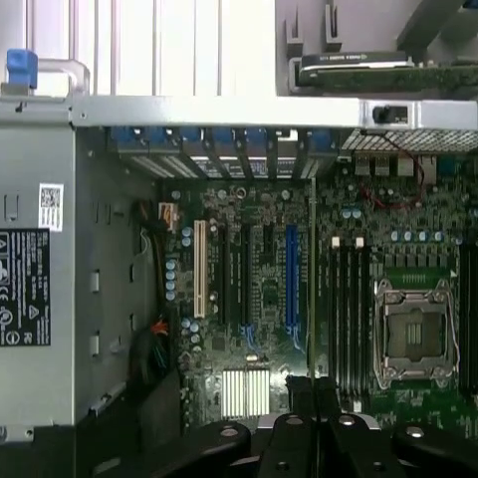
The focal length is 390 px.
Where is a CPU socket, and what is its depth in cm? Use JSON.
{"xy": [414, 333], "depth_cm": 36.8}
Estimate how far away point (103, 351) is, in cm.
25.1
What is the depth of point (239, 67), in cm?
38.0
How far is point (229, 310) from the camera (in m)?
0.363
